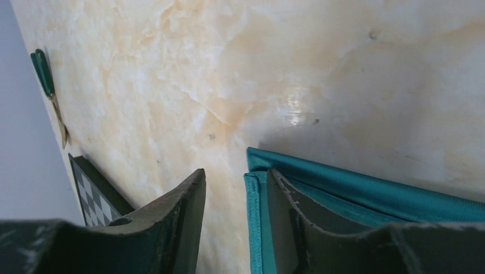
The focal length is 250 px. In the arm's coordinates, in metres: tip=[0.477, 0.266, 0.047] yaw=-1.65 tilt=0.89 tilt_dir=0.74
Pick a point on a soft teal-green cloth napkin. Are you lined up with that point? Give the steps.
Soft teal-green cloth napkin: at (374, 201)
Spot straight below the gripper: (255, 163)
Error right in the picture ≈ 0.072 m
Error up in the picture ≈ 0.002 m
Picture right, in the arm's axes = (cos(yaw), sin(yaw)) = (cos(-1.65), sin(-1.65)) = (-0.079, -0.997)
Picture up, in the arm's axes = (-sin(yaw), cos(yaw)) = (0.997, -0.079)
Move = error right × picture right + error up × picture up = 0.072 × (-0.079, -0.997) + 0.002 × (0.997, -0.079) = (-0.004, -0.072) m
Goal = tip + move = (0.477, 0.266) + (-0.004, -0.072) = (0.473, 0.194) m
Distance to move = √((-0.004)² + (-0.072)²) = 0.072 m
Lined up (within 0.02 m)? 0.072 ≥ 0.02, so no
